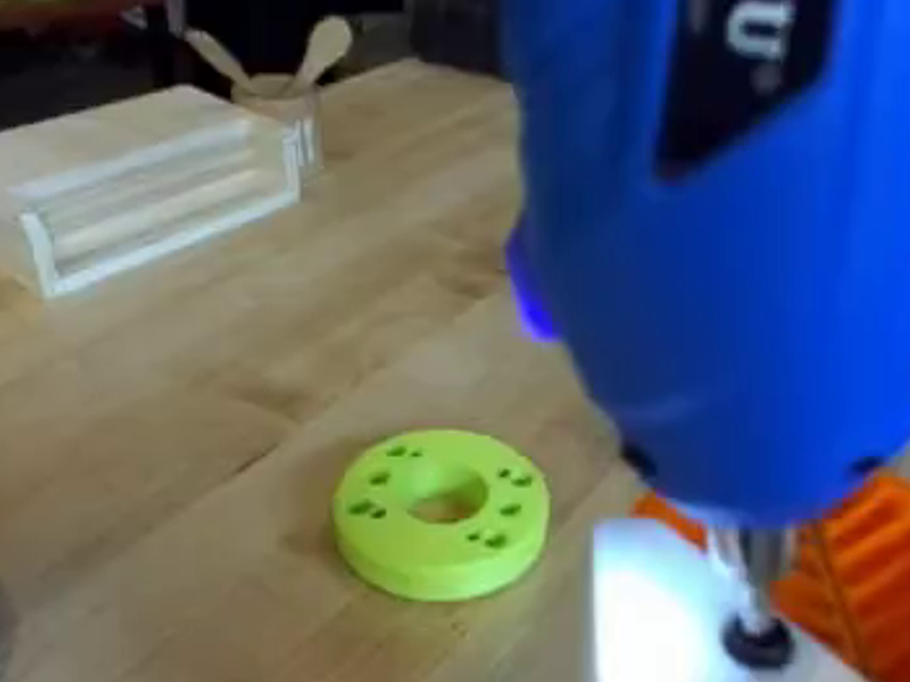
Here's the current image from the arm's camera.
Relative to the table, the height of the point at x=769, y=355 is 235 mm.
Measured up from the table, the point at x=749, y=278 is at 244 mm.
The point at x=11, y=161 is 50 mm above the table.
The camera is 288 mm above the table.
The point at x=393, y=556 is 18 mm above the table.
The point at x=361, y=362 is 0 mm above the table.
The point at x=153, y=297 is 0 mm above the table.
